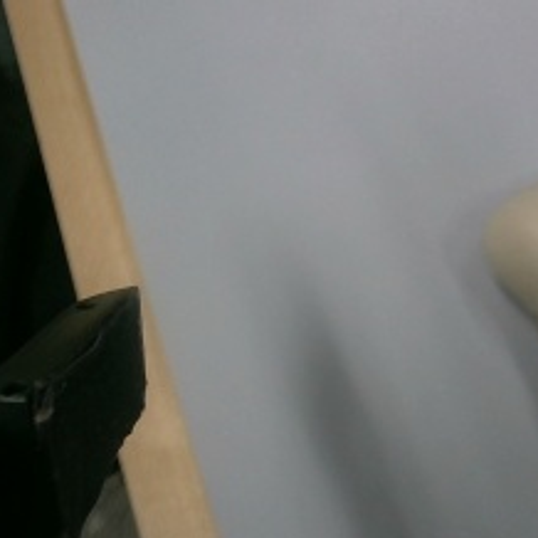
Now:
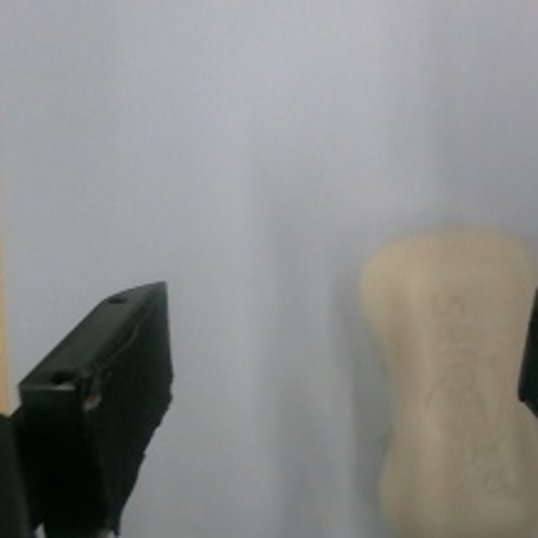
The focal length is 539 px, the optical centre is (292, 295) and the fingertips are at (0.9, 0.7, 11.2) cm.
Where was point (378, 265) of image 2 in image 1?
[497, 225]
